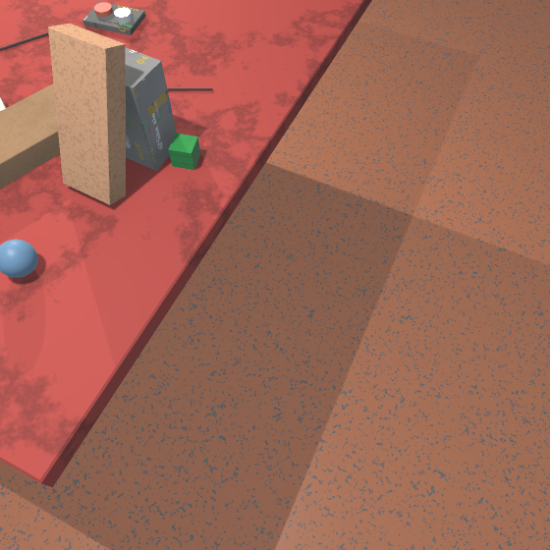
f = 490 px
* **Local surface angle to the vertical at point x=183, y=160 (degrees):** 0 degrees
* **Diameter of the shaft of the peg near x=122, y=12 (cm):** 2.5 centimeters
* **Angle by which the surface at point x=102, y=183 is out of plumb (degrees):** 22 degrees
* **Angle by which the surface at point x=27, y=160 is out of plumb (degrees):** 0 degrees
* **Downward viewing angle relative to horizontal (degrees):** 59 degrees
